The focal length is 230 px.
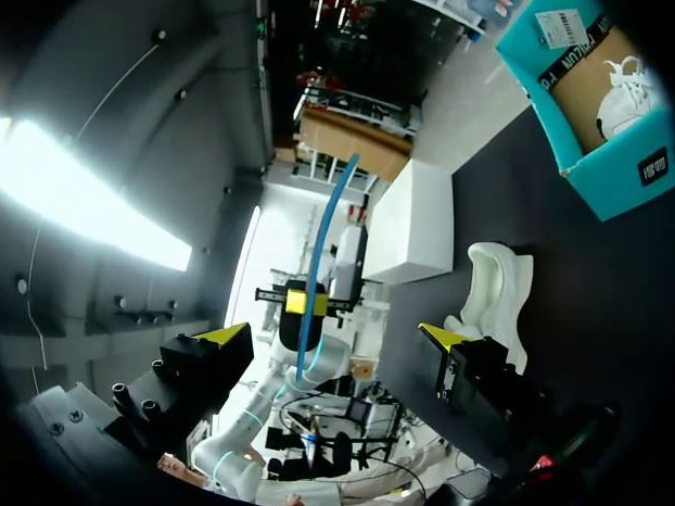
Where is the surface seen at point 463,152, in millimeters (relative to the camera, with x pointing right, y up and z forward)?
(1165, 914, 1739)

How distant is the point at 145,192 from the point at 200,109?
1556mm

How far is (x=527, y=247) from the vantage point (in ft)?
1.005

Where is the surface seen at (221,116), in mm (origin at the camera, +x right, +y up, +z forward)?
(-2128, 2489, 3298)

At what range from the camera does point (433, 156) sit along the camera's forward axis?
237.7 centimetres

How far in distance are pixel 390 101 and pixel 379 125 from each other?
18.42 inches

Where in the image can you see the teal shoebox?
[627, 175]

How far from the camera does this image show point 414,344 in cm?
63.2

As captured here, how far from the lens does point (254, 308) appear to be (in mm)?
4714

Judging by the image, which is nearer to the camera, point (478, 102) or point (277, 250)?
point (478, 102)

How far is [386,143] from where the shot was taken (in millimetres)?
3211

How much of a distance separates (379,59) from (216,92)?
2.954m

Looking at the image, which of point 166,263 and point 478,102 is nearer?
point 478,102

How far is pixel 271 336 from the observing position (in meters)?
1.498

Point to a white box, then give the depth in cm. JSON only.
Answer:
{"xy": [416, 223], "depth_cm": 54.2}

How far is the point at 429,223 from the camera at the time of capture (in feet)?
1.811

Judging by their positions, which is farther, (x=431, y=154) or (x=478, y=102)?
(x=431, y=154)

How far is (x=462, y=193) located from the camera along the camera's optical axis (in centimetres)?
55.0

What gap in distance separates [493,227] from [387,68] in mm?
4455
